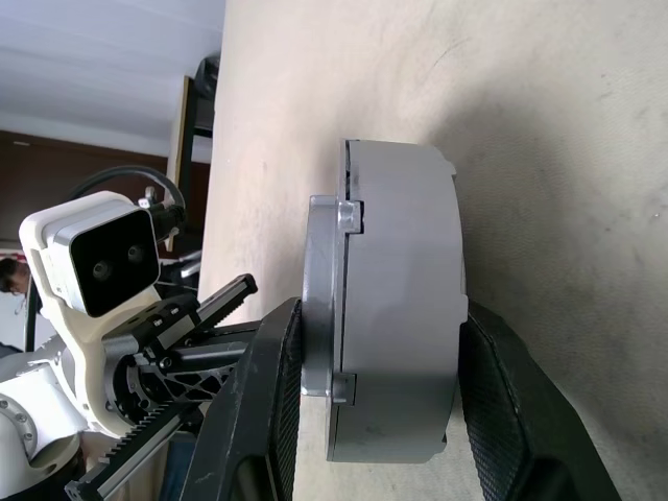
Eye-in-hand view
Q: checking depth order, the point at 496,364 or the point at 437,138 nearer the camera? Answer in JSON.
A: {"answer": "point at 496,364"}
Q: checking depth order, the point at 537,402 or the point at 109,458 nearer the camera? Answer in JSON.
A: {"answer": "point at 537,402"}
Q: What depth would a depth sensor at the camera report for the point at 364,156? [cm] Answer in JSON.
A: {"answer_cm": 9.5}
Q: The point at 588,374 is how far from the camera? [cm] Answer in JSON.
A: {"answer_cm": 8.6}
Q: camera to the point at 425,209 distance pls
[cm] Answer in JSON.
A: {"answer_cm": 8.4}
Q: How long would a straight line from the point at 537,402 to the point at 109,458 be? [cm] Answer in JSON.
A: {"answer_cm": 14.7}
